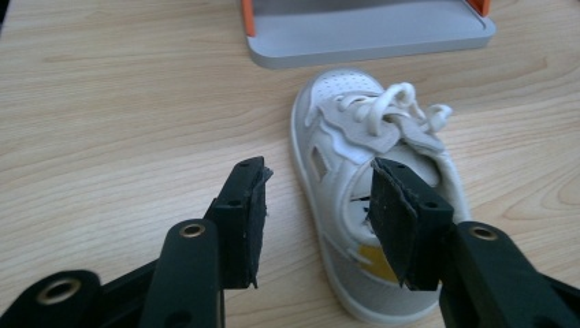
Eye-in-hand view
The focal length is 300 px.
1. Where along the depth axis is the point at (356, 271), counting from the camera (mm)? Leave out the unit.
143
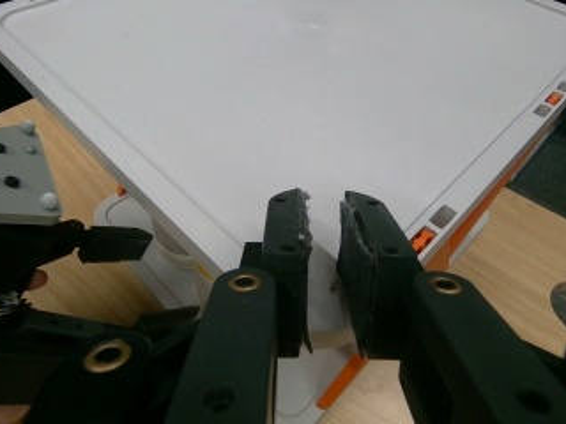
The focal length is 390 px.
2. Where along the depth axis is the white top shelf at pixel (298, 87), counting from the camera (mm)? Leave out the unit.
168
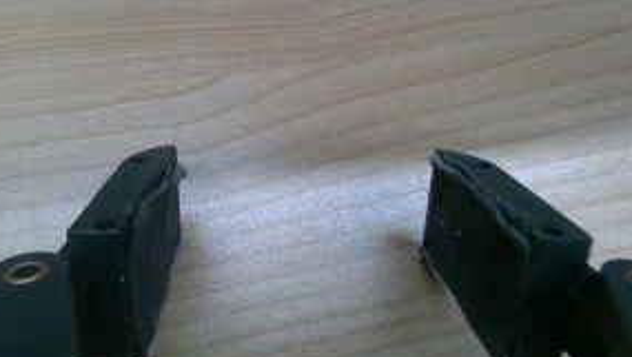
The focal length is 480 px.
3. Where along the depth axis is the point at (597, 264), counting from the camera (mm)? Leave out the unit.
118
